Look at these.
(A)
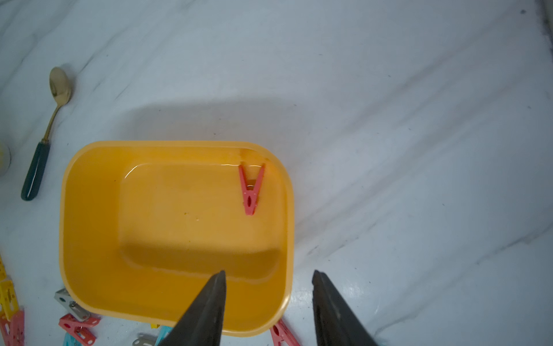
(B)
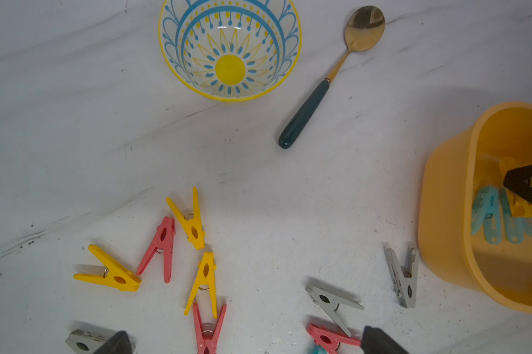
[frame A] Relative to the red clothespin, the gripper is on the right.
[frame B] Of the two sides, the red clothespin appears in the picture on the left.
